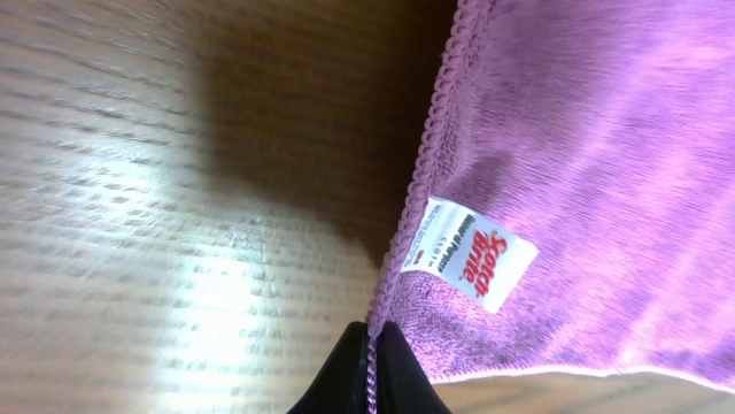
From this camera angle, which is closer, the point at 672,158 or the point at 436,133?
the point at 436,133

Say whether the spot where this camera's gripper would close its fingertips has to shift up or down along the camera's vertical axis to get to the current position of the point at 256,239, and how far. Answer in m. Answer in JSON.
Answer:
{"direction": "up", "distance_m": 0.025}

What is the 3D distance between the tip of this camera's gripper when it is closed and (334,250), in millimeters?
29

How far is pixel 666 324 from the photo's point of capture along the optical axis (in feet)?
0.56

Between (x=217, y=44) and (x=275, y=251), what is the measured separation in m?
0.06

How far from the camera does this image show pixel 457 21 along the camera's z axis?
8.8cm

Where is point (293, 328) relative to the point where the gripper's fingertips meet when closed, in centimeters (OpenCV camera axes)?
(-2.4, 0.6, 2.6)

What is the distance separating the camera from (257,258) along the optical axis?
10.7 centimetres

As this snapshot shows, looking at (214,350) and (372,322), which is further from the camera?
(214,350)

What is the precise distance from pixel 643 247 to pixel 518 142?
8.1 cm

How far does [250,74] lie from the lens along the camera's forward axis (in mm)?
87

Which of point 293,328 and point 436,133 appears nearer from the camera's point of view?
point 436,133

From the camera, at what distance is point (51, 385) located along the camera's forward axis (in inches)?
4.22

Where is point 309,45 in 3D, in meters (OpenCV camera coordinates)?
(-0.015, -0.038, 0.088)

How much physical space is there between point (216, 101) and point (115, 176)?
0.03 m

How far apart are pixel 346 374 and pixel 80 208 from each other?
0.08 metres

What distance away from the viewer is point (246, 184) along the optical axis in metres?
0.10

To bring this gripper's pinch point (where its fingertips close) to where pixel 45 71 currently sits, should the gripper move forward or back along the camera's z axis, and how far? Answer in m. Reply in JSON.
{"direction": "back", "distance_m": 0.019}

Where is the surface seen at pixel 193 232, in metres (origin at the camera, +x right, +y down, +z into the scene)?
(-0.048, 0.007, 0.099)

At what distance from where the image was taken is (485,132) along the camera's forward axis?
10.4cm

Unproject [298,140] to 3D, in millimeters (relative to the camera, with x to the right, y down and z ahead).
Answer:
(-19, -17, 97)

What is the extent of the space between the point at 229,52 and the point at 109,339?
0.288 ft

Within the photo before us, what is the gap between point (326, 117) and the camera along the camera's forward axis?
9.6cm

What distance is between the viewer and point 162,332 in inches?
4.31

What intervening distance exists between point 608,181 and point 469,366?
3.25 inches
